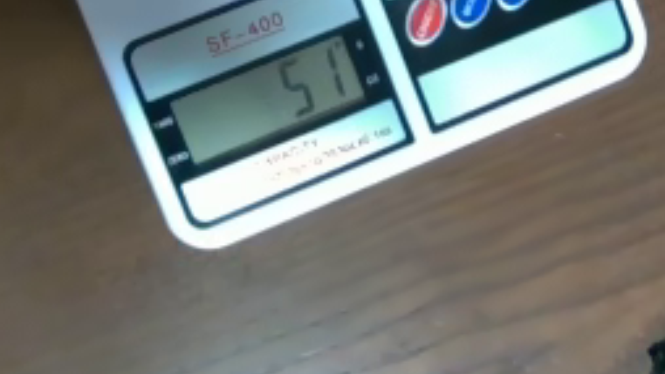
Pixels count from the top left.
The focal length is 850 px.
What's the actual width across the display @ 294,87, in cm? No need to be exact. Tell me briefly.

Best guess: 2 cm.

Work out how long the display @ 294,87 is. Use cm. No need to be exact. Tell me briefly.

Maybe 5 cm.

